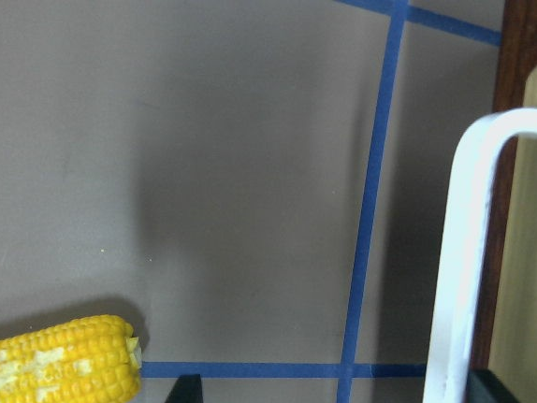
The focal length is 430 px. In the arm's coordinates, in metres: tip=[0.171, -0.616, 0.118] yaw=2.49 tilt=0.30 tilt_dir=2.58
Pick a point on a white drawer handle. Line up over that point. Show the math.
White drawer handle: pixel (457, 280)
Where the gripper would land: (263, 302)
Error right in the picture ≈ 0.031 m
Error up in the picture ≈ 0.041 m
Picture right, in the arm's axes = (cos(yaw), sin(yaw)) = (cos(2.49), sin(2.49)) = (-0.795, 0.606)
Picture up, in the arm's axes = (-sin(yaw), cos(yaw)) = (-0.606, -0.795)
Move = error right * picture right + error up * picture up = 0.031 * (-0.795, 0.606) + 0.041 * (-0.606, -0.795) = (-0.049, -0.014) m
Target = tip + move = (0.171, -0.616) + (-0.049, -0.014) = (0.122, -0.630) m
Distance to move = sqrt((-0.049)^2 + (-0.014)^2) = 0.051 m
Lined up to begin with (within 0.02 m)? 0.051 >= 0.02, so no
